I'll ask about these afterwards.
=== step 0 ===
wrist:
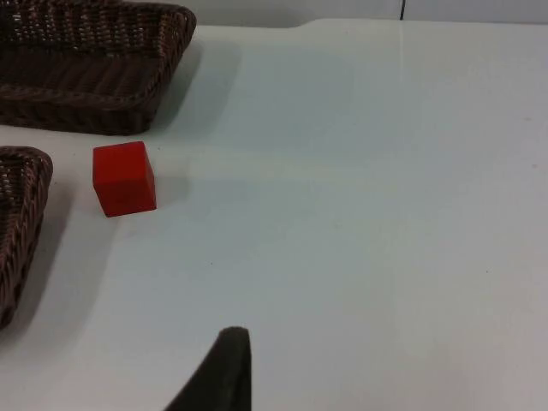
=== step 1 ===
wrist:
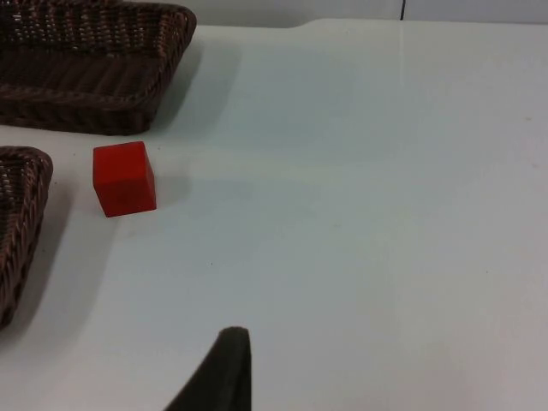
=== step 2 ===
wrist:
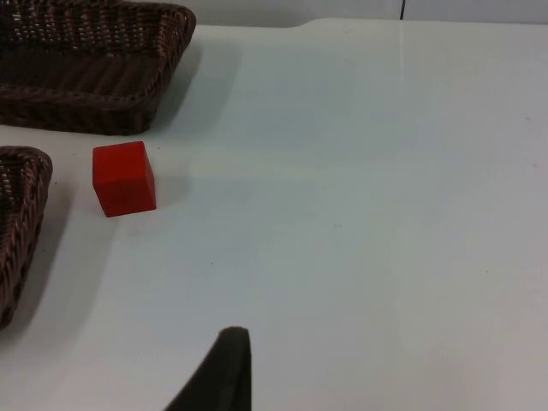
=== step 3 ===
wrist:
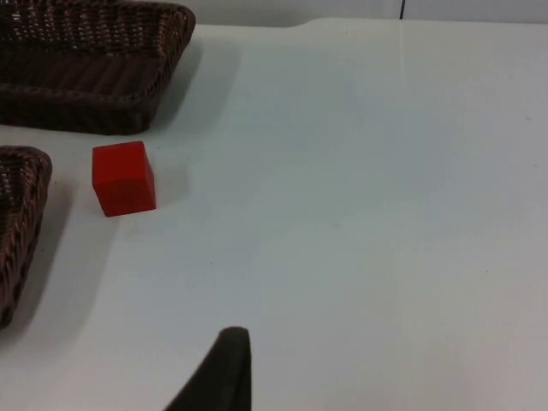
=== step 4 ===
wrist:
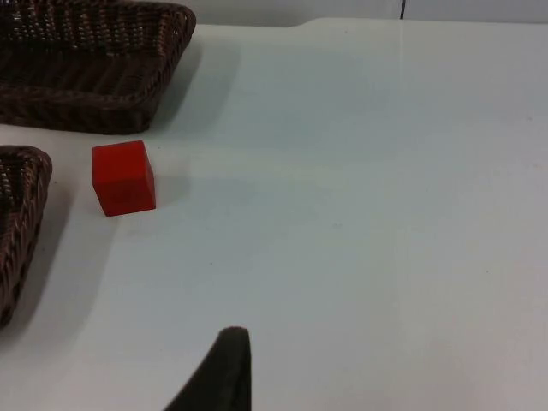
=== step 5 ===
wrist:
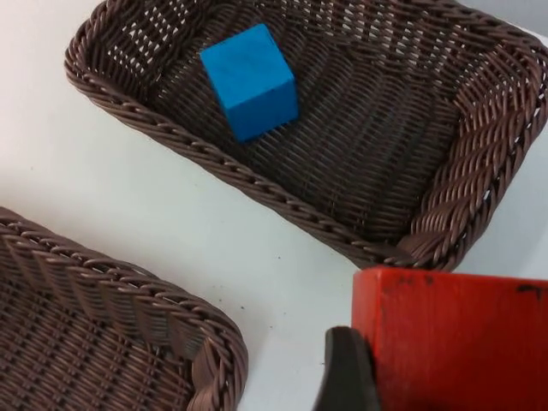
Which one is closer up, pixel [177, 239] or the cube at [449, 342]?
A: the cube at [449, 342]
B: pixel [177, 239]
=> A: the cube at [449, 342]
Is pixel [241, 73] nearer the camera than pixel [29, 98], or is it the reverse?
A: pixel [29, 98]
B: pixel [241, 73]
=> B: pixel [241, 73]
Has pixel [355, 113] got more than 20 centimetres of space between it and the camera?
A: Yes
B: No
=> A: Yes
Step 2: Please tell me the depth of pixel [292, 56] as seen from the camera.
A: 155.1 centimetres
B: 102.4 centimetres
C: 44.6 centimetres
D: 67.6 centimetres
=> D: 67.6 centimetres
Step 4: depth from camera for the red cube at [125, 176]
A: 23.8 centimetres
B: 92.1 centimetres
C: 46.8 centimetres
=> C: 46.8 centimetres
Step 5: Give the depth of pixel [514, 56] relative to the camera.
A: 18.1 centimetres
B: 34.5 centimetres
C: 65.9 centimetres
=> B: 34.5 centimetres
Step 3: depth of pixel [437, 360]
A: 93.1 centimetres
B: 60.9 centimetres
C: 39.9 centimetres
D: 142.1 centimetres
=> C: 39.9 centimetres
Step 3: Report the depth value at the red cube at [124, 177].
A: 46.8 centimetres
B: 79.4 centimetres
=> A: 46.8 centimetres
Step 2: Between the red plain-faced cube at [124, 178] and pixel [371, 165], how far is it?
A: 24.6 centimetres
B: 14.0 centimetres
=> A: 24.6 centimetres
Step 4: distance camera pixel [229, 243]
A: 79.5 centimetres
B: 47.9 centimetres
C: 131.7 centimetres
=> B: 47.9 centimetres
